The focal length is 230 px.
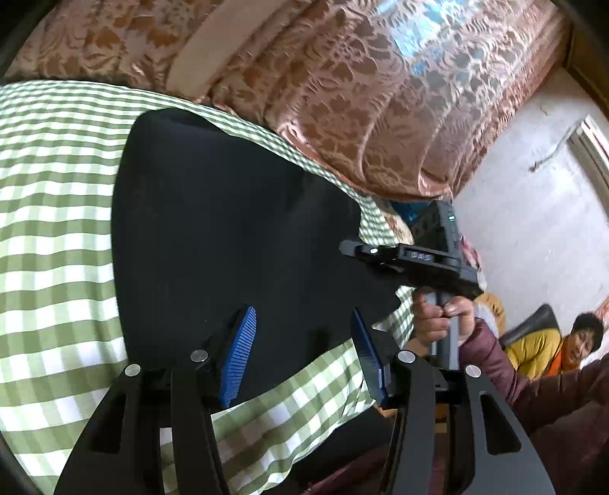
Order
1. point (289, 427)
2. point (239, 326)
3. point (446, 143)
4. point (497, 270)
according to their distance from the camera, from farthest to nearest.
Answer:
point (497, 270), point (446, 143), point (289, 427), point (239, 326)

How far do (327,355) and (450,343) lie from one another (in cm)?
14.7

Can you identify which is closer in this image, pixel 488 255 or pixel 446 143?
pixel 446 143

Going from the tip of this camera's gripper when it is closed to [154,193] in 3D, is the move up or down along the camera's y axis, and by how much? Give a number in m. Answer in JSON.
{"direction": "up", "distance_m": 0.088}

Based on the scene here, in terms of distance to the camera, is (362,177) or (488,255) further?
(488,255)

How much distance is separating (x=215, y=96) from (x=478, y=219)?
4.733ft

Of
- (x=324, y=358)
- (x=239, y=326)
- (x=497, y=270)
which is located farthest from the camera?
(x=497, y=270)

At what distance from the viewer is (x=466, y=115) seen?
53.4 centimetres

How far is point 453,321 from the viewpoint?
232mm

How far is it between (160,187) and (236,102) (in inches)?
15.84

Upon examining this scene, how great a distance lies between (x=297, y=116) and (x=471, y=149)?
75.4cm

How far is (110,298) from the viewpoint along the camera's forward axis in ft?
0.376

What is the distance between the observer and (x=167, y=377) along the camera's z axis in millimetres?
65

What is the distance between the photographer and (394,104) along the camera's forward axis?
502mm

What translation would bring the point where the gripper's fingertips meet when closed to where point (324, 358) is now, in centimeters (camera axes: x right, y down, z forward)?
(1.9, 6.6, 8.2)

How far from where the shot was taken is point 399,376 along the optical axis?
0.228 ft

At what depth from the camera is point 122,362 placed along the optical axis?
0.098 meters

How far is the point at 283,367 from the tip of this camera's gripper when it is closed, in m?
0.075

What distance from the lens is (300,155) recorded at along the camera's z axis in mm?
582

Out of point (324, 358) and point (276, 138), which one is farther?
point (276, 138)

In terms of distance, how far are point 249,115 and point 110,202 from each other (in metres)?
0.457

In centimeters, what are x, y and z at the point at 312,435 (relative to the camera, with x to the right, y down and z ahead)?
(0.6, 15.0, 15.3)

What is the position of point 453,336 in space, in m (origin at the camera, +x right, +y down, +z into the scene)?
(0.176, 0.097, 0.225)

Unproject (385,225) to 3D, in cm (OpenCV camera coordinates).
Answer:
(26.2, -9.4, 72.5)

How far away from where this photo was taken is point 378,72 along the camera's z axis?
40.1cm

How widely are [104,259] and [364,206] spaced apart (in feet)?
2.236

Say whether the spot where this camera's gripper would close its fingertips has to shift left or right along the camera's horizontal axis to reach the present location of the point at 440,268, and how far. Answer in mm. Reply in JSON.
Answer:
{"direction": "right", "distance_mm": 145}
